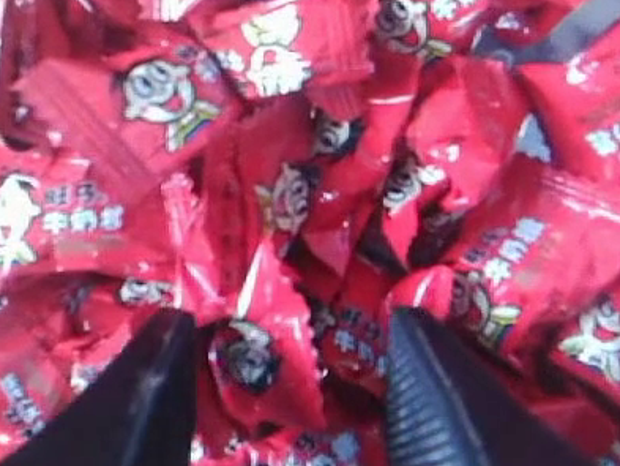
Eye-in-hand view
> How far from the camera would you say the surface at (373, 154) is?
Approximately 12.8 centimetres.
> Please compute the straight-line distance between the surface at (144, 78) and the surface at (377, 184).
Approximately 4.2 centimetres.
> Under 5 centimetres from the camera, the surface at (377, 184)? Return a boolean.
False
